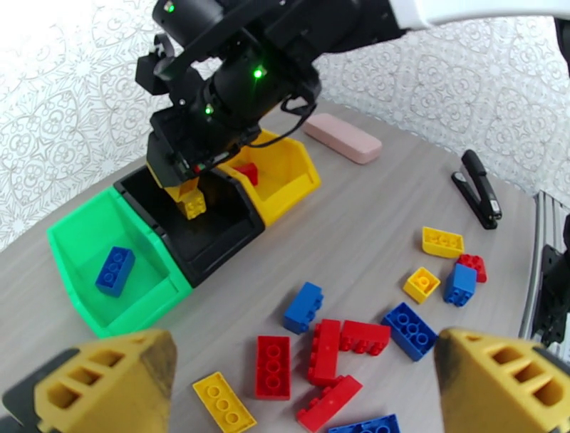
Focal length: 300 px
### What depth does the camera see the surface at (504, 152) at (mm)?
571 millimeters

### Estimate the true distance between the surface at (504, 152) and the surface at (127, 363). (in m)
0.761 meters

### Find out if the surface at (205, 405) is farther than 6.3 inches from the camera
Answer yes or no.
yes

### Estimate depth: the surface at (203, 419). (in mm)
214 millimeters

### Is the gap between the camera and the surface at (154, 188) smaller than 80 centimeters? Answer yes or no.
yes

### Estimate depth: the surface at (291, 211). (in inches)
17.1 inches

